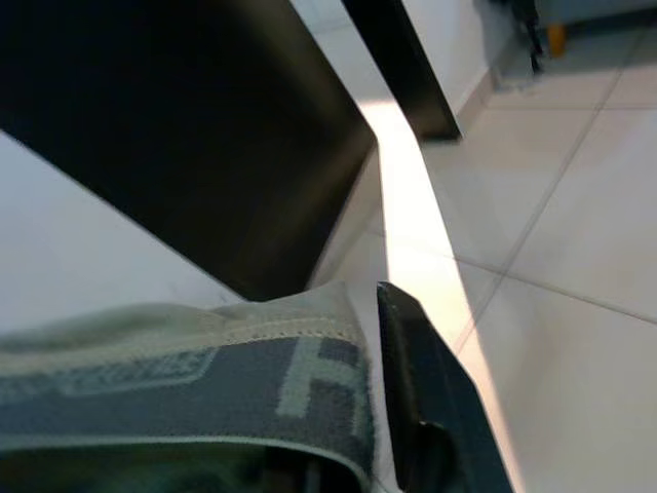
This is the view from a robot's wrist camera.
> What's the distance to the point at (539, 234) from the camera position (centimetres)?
94.6 centimeters
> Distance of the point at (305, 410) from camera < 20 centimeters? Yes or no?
Yes
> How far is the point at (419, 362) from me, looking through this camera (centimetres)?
7.8 centimeters
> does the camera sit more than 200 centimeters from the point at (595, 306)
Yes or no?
No
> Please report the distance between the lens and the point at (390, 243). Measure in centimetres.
119.2 centimeters
